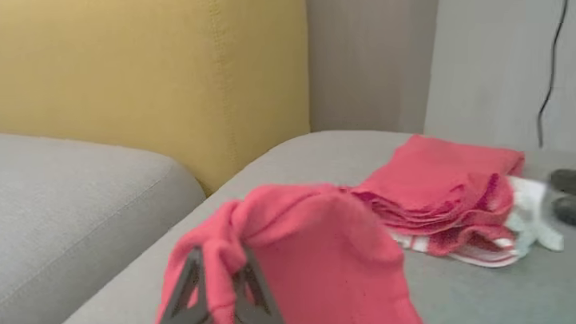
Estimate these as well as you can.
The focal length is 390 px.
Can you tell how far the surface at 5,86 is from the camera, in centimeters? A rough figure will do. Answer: Roughly 95 centimeters.
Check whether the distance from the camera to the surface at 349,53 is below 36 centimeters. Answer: no
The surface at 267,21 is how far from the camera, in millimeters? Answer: It's 697 millimeters away.
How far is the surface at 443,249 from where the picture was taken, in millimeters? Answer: Close to 325 millimeters.
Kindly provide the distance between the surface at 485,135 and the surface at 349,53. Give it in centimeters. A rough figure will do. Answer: Approximately 41 centimeters.
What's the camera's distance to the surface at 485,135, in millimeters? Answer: 1023 millimeters, roughly.
